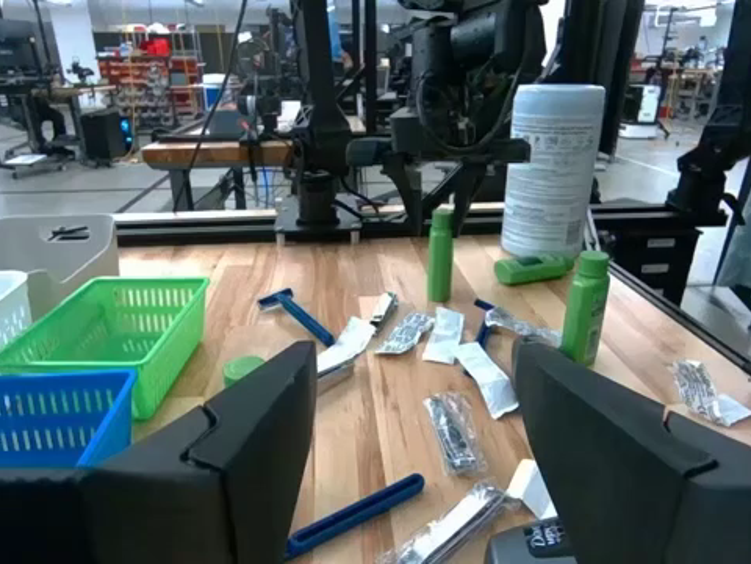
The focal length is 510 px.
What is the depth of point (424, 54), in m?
0.473
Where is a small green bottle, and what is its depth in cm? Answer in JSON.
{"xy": [589, 287], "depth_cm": 40.0}
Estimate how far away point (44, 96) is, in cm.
419.7
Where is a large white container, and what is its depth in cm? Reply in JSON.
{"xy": [557, 108], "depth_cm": 60.4}
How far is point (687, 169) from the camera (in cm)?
79.2
